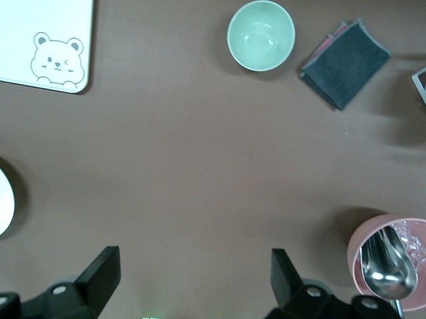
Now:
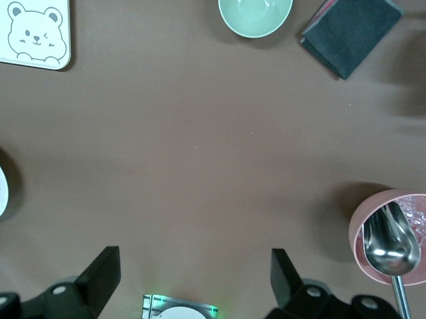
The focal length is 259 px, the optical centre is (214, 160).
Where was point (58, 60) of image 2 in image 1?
[76, 84]
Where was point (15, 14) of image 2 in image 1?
[40, 42]
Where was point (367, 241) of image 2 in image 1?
[365, 265]
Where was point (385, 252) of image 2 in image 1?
[383, 276]
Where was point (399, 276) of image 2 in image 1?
[397, 301]
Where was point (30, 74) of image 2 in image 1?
[47, 96]
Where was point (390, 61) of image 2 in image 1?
[381, 95]
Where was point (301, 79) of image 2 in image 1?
[301, 109]
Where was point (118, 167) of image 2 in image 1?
[124, 186]
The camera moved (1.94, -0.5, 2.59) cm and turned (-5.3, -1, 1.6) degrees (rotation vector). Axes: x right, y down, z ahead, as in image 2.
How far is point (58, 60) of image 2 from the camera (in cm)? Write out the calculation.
Match in image 1: (76, 84)
Lens distortion: small
Corrected for the turn = (76, 84) rotated by (5.3, 1, -1.6) degrees = (75, 62)
Disparity in x = 75 - 58 = 17 px
Pixels from centre = 75 - 214 = -139 px
Depth = (focal length · move right - pixels from centre · move ahead) / disparity = (259 · 1.94 - (-139) · 2.59) / 17 = (502.46 - (-360.01)) / 17 = 862.47 / 17 = 50.7 cm
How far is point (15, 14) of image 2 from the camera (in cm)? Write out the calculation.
Match in image 1: (40, 42)
Lens distortion: small
Corrected for the turn = (40, 42) rotated by (5.3, 1, -1.6) degrees = (35, 18)
Disparity in x = 35 - 15 = 20 px
Pixels from centre = 35 - 214 = -179 px
Depth = (focal length · move right - pixels from centre · move ahead) / disparity = (259 · 1.94 - (-179) · 2.59) / 20 = (502.46 - (-463.61)) / 20 = 966.07 / 20 = 48.3 cm
